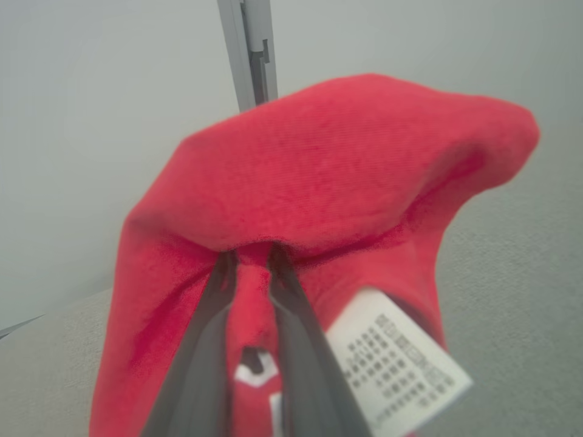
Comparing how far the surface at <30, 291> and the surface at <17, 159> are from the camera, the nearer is the surface at <17, 159>.
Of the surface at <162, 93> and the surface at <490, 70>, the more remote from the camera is the surface at <490, 70>.
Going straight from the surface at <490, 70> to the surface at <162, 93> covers 26 inches.
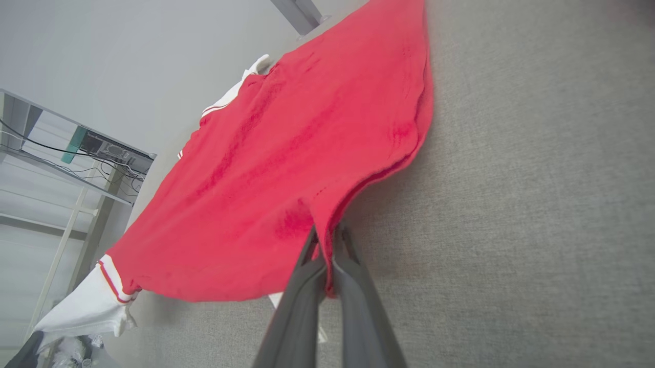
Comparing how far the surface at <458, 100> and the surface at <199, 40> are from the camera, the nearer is the surface at <458, 100>.
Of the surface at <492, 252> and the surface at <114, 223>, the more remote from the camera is the surface at <114, 223>.
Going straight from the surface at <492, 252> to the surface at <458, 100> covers 4 inches.
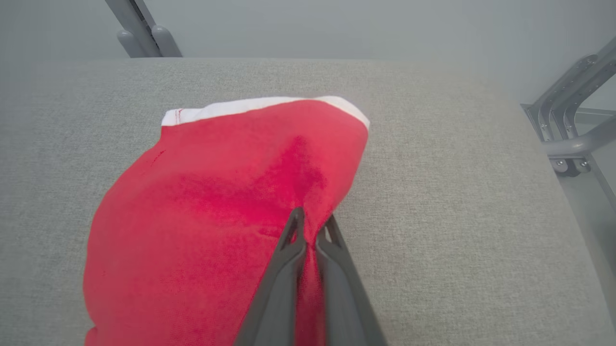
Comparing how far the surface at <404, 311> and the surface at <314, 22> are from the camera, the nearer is the surface at <404, 311>.
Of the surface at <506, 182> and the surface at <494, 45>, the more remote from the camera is the surface at <494, 45>.
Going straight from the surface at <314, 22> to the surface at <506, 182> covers 18 inches.
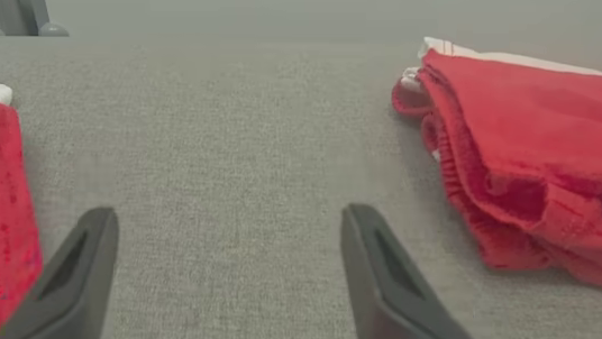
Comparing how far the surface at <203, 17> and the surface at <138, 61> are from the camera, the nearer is the surface at <138, 61>.
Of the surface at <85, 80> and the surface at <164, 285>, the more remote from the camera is the surface at <85, 80>.
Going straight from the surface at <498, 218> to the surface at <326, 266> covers 3 inches.
